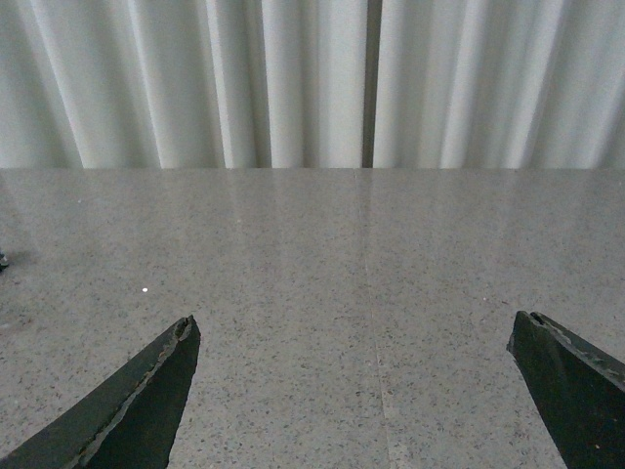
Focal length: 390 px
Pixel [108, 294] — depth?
From the lens, pixel [108, 294] is about 0.374 meters away.
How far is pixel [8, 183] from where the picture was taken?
The distance between the lens and pixel [8, 183] is 0.631 meters.
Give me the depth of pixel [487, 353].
The distance from the camera to pixel [487, 353] is 0.310 meters.
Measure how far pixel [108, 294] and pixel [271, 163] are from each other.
The 3D distance between pixel [108, 294] and pixel [271, 163] comes to 0.405 meters.
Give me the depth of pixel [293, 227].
Measured from the camera, pixel [293, 227] is 0.492 meters away.
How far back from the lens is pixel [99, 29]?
Along the camera's viewing axis, pixel [99, 29] is 0.607 meters out.
